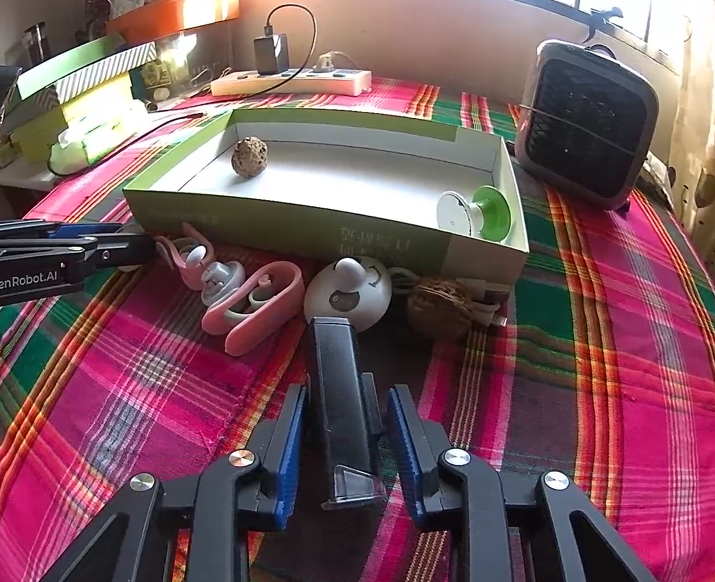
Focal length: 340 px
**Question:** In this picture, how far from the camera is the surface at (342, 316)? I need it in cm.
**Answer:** 13.3

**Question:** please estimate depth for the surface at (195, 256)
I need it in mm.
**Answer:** 139

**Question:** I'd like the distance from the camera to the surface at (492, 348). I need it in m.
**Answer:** 0.144

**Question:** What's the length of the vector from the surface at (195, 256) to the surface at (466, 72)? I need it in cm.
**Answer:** 57.1

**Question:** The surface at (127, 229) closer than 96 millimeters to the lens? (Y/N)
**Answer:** N.

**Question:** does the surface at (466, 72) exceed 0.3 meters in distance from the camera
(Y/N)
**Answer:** Y.

